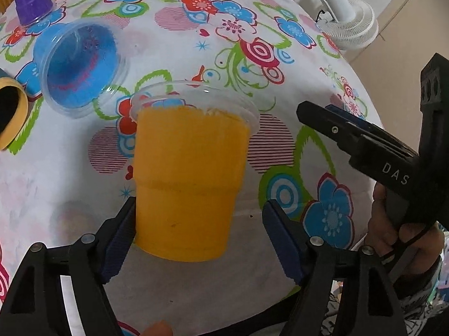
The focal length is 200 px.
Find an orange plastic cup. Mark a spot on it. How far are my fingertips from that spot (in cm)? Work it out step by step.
Where the fingertips would meet: pixel (200, 198), depth ≈ 13.1 cm
Orange plastic cup: pixel (194, 128), depth ≈ 8.5 cm
Ahead = object depth - fingertip depth = 8.5 - 13.1 = -4.6 cm
Right of the fingertips ≈ -0.2 cm
Down from the fingertips ≈ -4.3 cm
Distance = √(ahead² + right² + down²) = √((-4.6)² + (-0.2)² + (-4.3)²) = 6.3 cm
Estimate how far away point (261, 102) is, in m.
0.181
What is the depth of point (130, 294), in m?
0.102
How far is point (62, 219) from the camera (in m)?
0.111
